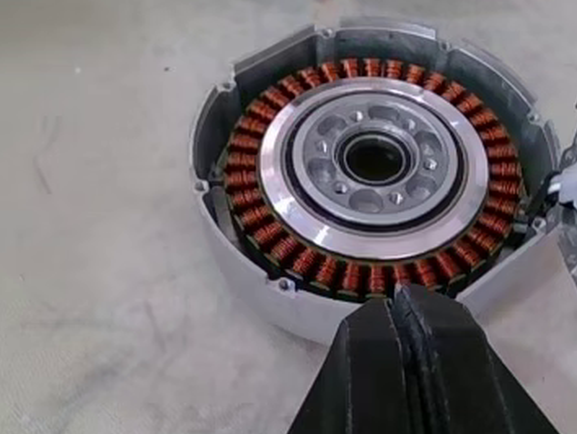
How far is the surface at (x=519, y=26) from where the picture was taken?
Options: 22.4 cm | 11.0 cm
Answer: 22.4 cm
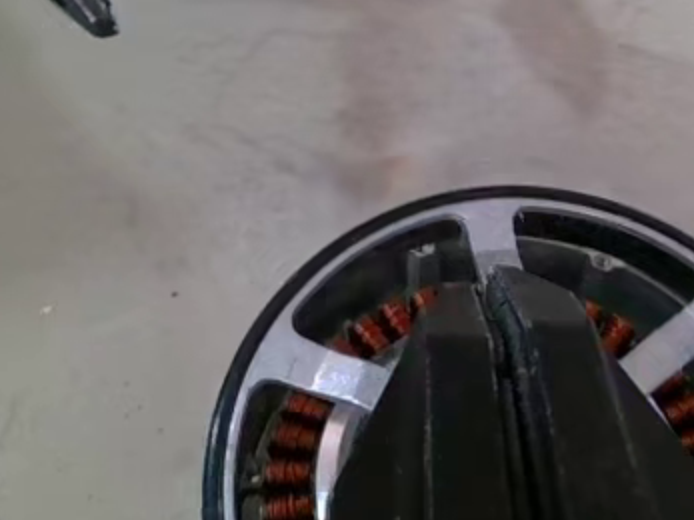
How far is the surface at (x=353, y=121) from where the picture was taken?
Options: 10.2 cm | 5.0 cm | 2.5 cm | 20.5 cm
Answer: 20.5 cm
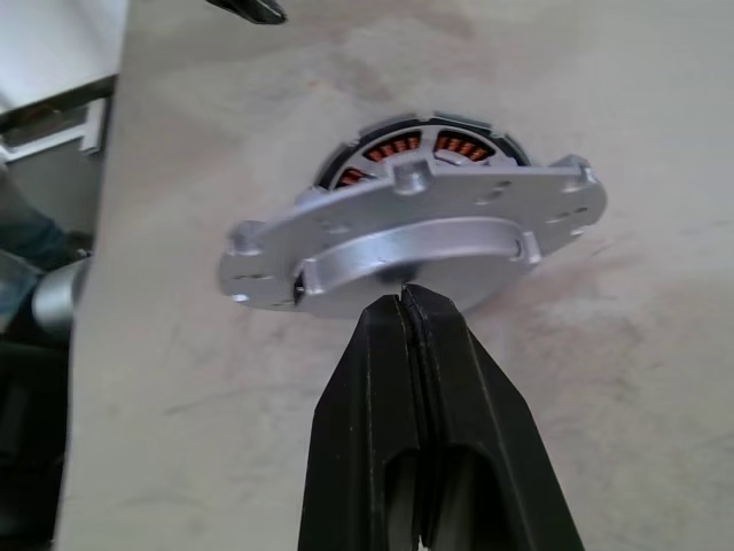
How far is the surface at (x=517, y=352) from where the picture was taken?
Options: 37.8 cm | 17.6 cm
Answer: 17.6 cm
